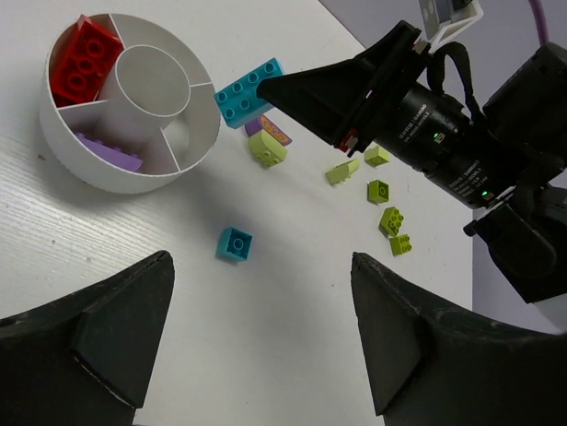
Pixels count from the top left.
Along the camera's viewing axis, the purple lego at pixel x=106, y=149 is 30.9cm out.
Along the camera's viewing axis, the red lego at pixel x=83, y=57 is 28.9cm out.
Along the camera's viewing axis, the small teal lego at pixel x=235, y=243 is 44.0cm out.
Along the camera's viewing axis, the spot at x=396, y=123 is 27.8cm out.
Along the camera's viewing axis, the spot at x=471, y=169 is 27.6cm out.
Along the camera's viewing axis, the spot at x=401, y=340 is 8.9cm out.
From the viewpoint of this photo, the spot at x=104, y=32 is 28.5cm away.
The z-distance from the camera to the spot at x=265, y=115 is 52.6cm.
